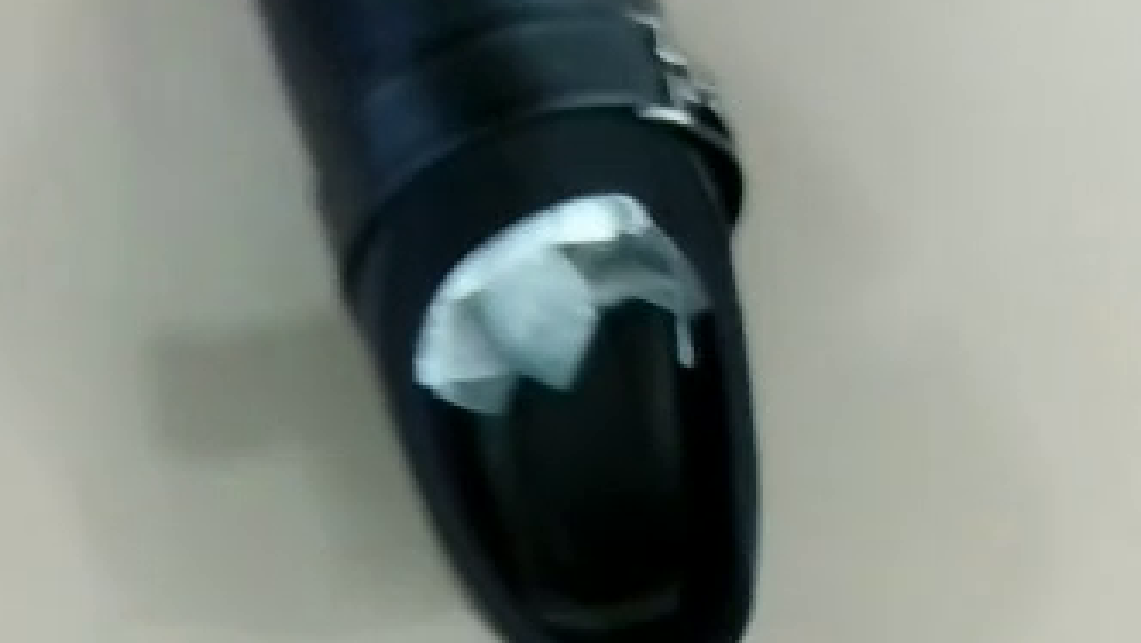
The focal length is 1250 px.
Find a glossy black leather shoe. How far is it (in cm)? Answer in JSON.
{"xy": [524, 156], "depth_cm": 21.4}
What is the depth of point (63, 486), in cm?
31.7
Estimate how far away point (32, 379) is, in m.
0.309
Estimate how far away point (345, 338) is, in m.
0.311
